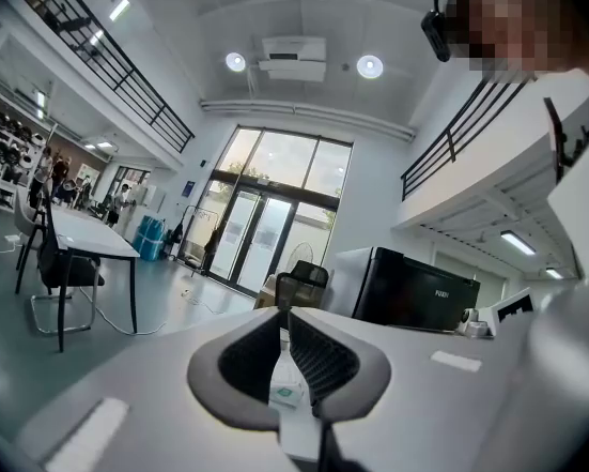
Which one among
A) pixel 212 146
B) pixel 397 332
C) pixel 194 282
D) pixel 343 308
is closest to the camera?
pixel 397 332

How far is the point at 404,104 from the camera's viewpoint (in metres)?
2.99

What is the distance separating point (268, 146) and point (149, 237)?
147.51 inches

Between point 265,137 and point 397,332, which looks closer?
point 397,332

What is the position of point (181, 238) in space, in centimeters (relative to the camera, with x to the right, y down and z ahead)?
(-278.9, 7.8, 343.9)

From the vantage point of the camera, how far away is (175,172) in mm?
3791

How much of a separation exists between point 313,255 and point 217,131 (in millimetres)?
4505

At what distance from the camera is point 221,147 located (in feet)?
13.01

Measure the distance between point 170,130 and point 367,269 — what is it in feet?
17.53

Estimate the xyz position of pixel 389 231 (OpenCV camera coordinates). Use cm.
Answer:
(197.7, -7.4, 311.1)

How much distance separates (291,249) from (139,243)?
3329 millimetres

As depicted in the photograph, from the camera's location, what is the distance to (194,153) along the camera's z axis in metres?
3.86

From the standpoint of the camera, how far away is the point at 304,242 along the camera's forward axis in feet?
11.48

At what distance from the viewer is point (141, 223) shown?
262.7 cm

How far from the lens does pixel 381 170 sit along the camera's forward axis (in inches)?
132.36

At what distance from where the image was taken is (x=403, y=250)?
302.0 centimetres

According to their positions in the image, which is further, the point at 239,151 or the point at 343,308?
the point at 239,151

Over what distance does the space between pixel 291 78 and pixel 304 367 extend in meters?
4.67

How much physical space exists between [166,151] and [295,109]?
3585mm

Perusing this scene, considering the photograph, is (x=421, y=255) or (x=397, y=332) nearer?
(x=397, y=332)

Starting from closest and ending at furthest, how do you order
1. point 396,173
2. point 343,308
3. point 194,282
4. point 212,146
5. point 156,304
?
point 343,308 < point 156,304 < point 194,282 < point 396,173 < point 212,146

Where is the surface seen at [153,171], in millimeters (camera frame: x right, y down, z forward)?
(-4548, -2052, 3879)

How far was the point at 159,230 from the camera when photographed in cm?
275.5
